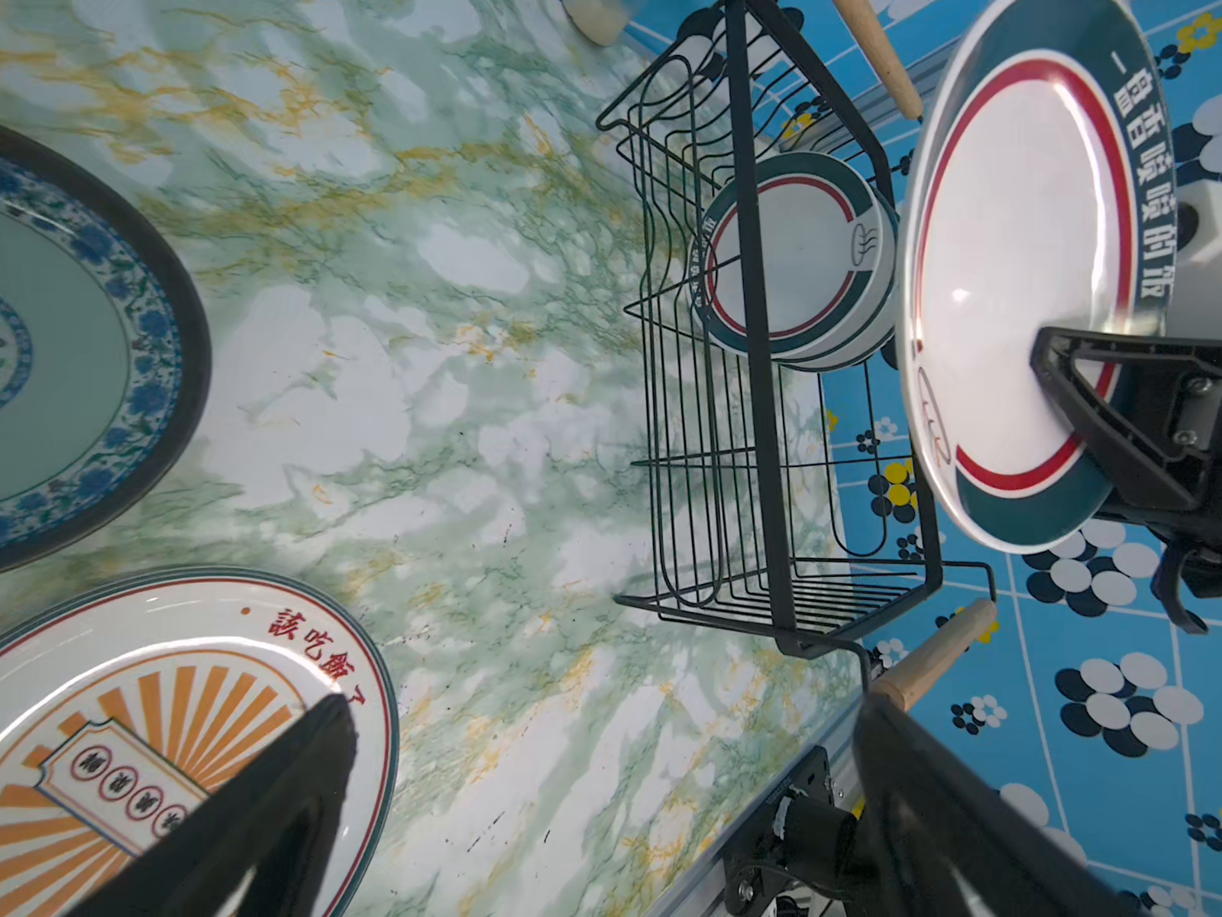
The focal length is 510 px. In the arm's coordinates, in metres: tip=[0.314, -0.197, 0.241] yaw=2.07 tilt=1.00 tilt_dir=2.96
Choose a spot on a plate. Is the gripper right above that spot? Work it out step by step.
Plate: pixel (21, 326)
Going straight down, the gripper lands at: (276, 628)
Gap right in the picture ≈ -0.101 m
Gap up in the picture ≈ 0.105 m
Picture right, in the arm's axes = (cos(yaw), sin(yaw)) = (cos(2.07), sin(2.07)) = (-0.479, 0.878)
Picture up, in the arm's axes = (-sin(yaw), cos(yaw)) = (-0.878, -0.479)
Move = gap right × picture right + gap up × picture up = -0.101 × (-0.479, 0.878) + 0.105 × (-0.878, -0.479) = (-0.044, -0.139) m
New position = tip + move = (0.314, -0.197) + (-0.044, -0.139) = (0.270, -0.336) m
Length of the move = √((-0.044)² + (-0.139)²) = 0.146 m
Lined up (within 0.02 m)? 0.146 ≥ 0.02, so no
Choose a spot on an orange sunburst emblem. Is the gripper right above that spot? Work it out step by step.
Orange sunburst emblem: pixel (128, 753)
Going straight down, the gripper lands at: (276, 628)
Gap right in the picture ≈ -0.045 m
Gap up in the picture ≈ -0.043 m
Picture right, in the arm's axes = (cos(yaw), sin(yaw)) = (cos(2.07), sin(2.07)) = (-0.479, 0.878)
Picture up, in the arm's axes = (-sin(yaw), cos(yaw)) = (-0.878, -0.479)
Move = gap right × picture right + gap up × picture up = -0.045 × (-0.479, 0.878) + (-0.043) × (-0.878, -0.479) = (0.059, -0.019) m
New position = tip + move = (0.314, -0.197) + (0.059, -0.019) = (0.373, -0.216) m
Length of the move = √(0.059² + (-0.019)²) = 0.062 m
Lined up (within 0.02 m)? 0.062 ≥ 0.02, so no
